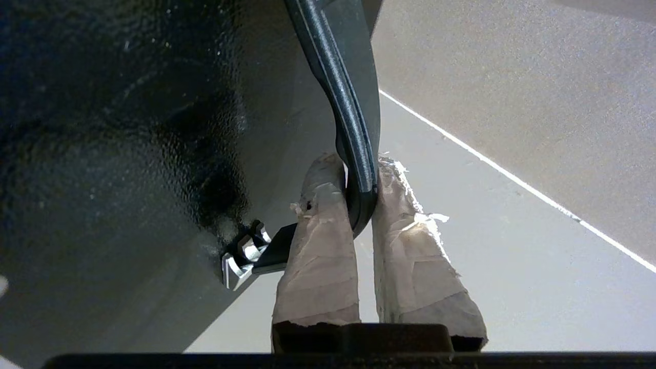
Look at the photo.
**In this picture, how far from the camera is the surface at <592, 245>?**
About 15.1 inches.

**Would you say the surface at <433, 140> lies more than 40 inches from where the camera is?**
No.

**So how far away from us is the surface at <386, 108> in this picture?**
About 17.9 inches.

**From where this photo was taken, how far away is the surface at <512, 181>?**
About 16.4 inches.

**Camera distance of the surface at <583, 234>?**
About 15.4 inches.

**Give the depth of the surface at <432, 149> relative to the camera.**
About 17.1 inches.

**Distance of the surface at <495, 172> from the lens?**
About 16.6 inches.

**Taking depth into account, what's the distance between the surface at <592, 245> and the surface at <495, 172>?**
About 5.3 inches.

